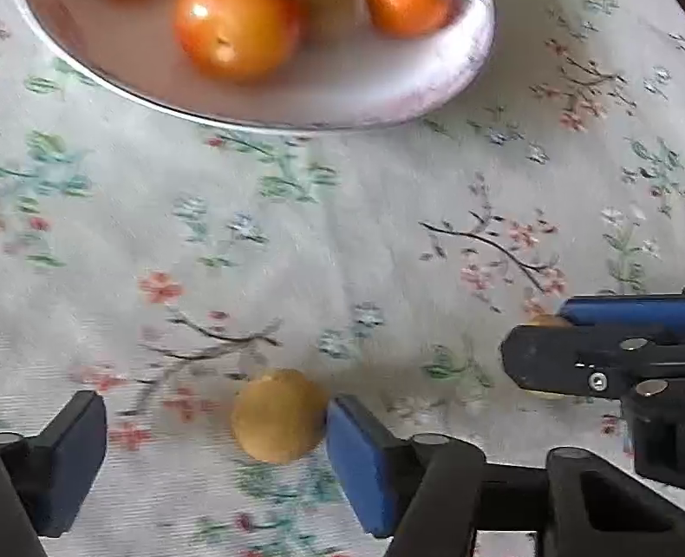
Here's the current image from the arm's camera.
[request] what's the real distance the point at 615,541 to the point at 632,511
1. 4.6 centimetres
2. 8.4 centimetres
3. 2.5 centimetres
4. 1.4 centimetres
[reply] 4
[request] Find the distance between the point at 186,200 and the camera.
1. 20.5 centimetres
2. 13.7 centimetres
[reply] 1
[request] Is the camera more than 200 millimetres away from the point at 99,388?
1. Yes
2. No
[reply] 2
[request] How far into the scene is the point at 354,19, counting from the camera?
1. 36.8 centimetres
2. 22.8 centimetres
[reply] 2
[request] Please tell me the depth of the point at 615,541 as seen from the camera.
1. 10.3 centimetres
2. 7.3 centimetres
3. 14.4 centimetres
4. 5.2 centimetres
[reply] 2
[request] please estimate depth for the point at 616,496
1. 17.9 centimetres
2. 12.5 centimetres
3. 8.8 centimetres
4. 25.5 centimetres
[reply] 3
